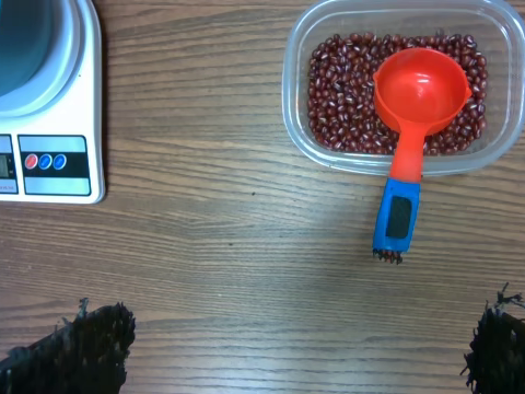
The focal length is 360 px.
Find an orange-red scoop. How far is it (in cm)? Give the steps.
Location: (422, 91)
Edges: (375, 91), (441, 130)
Span in the image = sqrt((441 - 375)**2 + (130 - 91)**2) = 77 px
True span ~ 5.6 cm
Distance = focal length * true span / span in the image = 360 * 5.6 / 77 = 26.2 cm
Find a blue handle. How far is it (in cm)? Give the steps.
Location: (391, 236)
Edges: (389, 250), (404, 182)
Span in the image = sqrt((404 - 389)**2 + (250 - 182)**2) = 70 px
True span ~ 4.3 cm
Distance = focal length * true span / span in the image = 360 * 4.3 / 70 = 22.1 cm
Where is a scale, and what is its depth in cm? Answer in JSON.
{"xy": [31, 142], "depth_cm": 31.9}
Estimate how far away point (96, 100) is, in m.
0.315
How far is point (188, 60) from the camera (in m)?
0.323
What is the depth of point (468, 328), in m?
0.306
